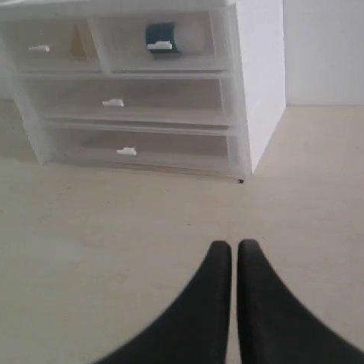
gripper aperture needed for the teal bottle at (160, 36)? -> 0.036 m
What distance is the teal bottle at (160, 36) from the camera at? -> 0.446 m
